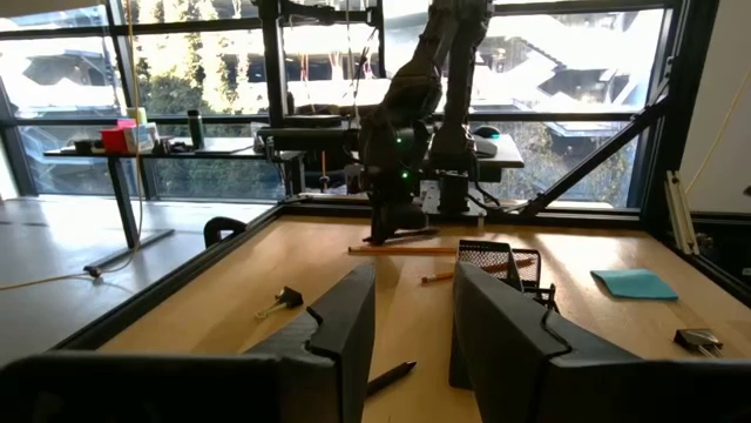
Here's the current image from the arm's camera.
Please report the left/right offset of the black binder clip at column 288, row 297 from the gripper.
[A] 12.3 cm to the left [B] 12.3 cm to the right
A
Please report the left/right offset of the pencil at column 444, row 275 from the gripper.
[A] 7.9 cm to the right [B] 7.9 cm to the left
A
whats the distance to the black pen from the gripper fingers
[A] 15.7 cm [B] 45.6 cm [C] 26.7 cm
C
up or down in the cam view to aim at the black binder clip at column 288, row 297
[A] down [B] up
A
